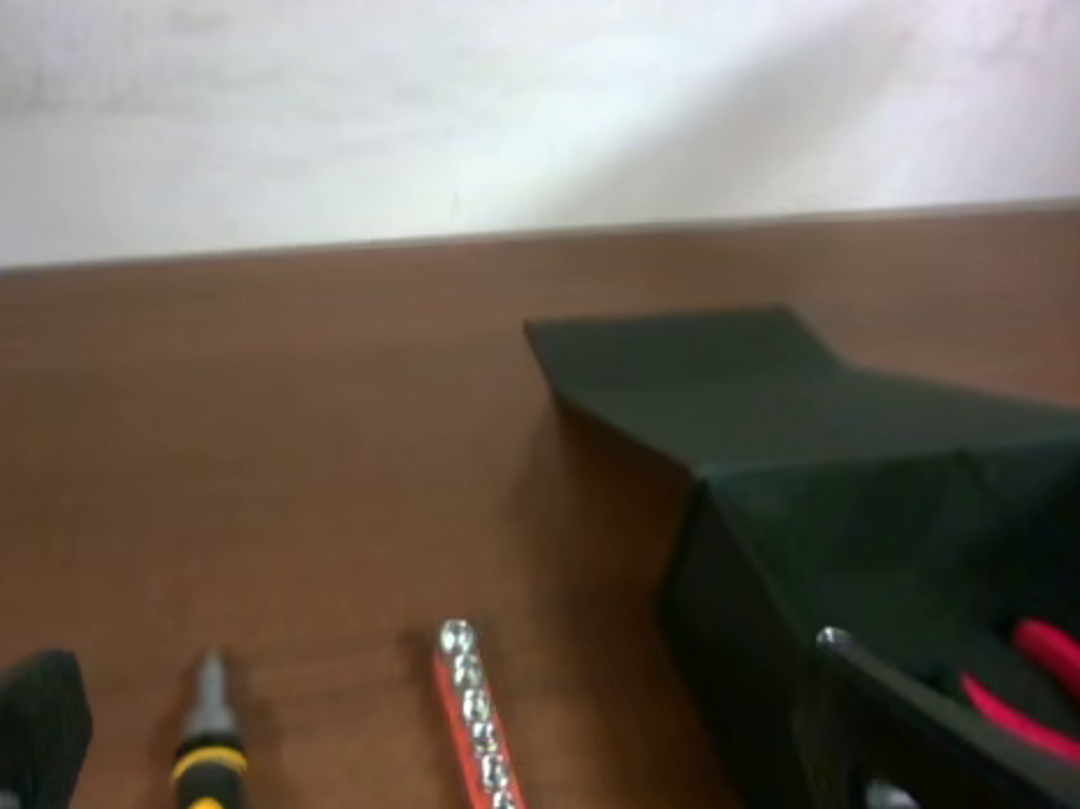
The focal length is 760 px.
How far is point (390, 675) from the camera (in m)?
0.323
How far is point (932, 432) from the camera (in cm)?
32.7
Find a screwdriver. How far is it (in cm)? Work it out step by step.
Pixel: (209, 754)
Endpoints: (180, 746), (240, 743)
Span in the image = √((240 − 180)² + (746 − 743)²) = 60 px
Actual span ≈ 2.1 cm
Depth = focal length × actual span ÷ span in the image = 760 × 2.1 ÷ 60 = 26.6 cm
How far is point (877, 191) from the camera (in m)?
0.707
